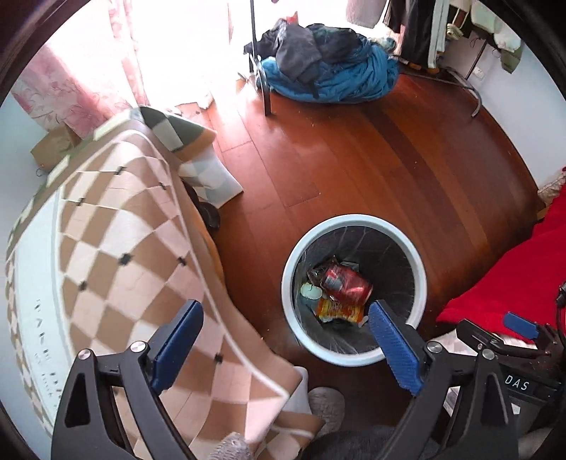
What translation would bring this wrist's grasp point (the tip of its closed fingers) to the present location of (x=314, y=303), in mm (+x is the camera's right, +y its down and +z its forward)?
(70, 108, 347)

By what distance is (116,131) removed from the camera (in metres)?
0.218

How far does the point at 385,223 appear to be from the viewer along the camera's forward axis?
33.9 cm

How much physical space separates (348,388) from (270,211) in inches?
22.27

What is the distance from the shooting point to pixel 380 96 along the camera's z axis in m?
0.715

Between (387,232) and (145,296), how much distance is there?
355 millimetres

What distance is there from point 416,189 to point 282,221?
0.488m

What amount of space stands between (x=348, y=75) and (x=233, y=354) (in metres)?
0.885

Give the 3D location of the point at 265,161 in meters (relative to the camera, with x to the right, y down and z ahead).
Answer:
(-0.063, -0.260, 0.687)

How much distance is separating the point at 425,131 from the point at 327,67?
20.82 inches

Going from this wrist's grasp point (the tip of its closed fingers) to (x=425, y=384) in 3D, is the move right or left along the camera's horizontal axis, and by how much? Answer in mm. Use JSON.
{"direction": "right", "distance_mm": 47}

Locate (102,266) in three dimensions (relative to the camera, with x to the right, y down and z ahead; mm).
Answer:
(-184, 27, 162)

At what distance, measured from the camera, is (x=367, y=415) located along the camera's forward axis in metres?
0.455

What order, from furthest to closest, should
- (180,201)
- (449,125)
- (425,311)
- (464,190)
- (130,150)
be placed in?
(449,125), (464,190), (425,311), (180,201), (130,150)

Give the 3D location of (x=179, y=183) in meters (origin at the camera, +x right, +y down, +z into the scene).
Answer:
(-0.182, -0.099, 0.338)

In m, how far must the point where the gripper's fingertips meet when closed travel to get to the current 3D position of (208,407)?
0.129

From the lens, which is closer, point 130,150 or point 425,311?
point 130,150

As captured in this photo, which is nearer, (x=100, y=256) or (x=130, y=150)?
(x=100, y=256)

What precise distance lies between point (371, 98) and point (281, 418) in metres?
1.053

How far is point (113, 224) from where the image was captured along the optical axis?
0.175 m

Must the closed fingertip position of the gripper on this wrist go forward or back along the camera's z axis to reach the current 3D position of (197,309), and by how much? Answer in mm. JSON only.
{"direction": "back", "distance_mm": 28}

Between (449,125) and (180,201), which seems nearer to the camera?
(180,201)

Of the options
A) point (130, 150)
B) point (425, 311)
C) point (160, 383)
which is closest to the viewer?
point (160, 383)

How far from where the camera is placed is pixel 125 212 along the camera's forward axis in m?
0.179

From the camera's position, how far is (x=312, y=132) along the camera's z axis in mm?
721

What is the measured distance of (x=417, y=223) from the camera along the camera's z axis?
614 millimetres

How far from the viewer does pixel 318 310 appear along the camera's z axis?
0.470 metres
